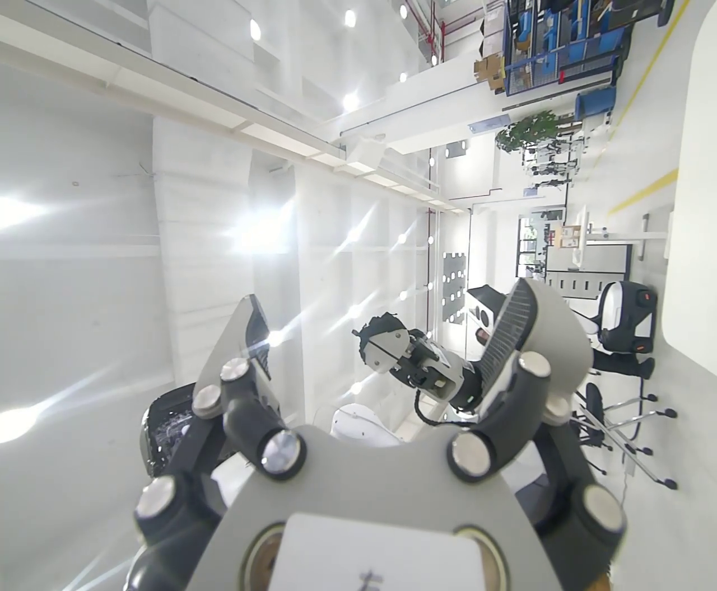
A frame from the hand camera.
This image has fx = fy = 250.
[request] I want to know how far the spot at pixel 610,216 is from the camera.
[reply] About 3.28 metres
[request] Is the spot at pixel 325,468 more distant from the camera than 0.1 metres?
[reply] Nope
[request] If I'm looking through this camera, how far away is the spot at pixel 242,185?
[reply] About 3.53 metres
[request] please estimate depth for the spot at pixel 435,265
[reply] About 7.80 metres
